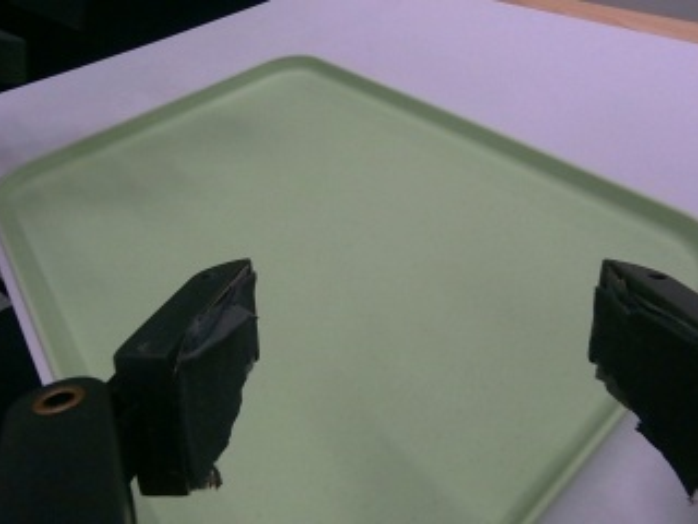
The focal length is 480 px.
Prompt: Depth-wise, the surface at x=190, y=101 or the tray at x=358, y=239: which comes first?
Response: The tray at x=358, y=239.

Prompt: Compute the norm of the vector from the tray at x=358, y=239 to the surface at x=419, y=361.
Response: Around 8.6 cm.

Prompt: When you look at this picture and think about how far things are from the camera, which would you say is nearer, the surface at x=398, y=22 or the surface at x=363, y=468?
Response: The surface at x=363, y=468.

